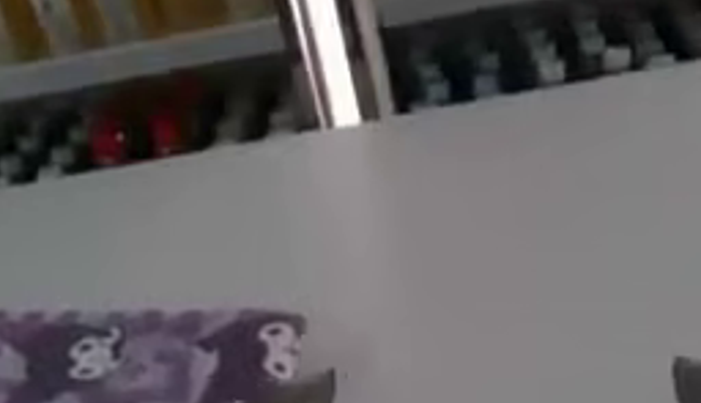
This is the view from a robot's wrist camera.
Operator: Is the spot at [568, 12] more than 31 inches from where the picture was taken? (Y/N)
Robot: Y
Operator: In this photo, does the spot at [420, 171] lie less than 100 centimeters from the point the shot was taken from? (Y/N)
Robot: Y
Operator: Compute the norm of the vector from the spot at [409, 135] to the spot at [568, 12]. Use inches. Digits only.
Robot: 31.6
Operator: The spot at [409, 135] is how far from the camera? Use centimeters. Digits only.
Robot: 53.4
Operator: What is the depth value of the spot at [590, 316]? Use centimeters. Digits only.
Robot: 35.2
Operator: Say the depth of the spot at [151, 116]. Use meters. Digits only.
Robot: 1.211
